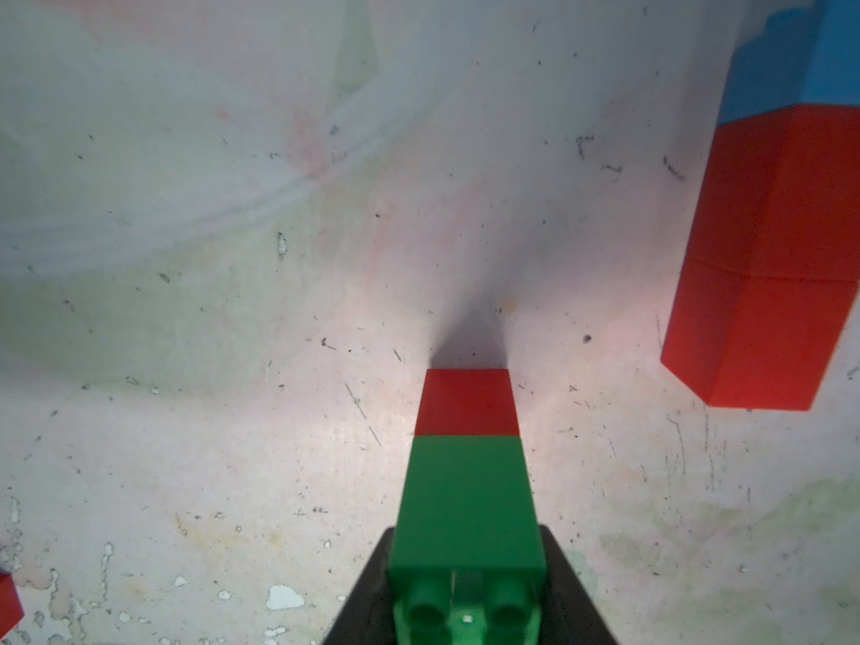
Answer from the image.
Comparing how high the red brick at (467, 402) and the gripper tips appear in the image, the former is higher.
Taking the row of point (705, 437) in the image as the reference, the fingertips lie below it.
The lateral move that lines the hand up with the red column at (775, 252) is 8.8 centimetres right.
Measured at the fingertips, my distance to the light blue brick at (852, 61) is 14.6 centimetres.
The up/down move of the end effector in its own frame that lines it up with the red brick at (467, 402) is 1.4 centimetres up.
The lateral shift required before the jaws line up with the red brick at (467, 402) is 0.2 centimetres right.
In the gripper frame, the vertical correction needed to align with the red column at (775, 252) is 6.1 centimetres up.
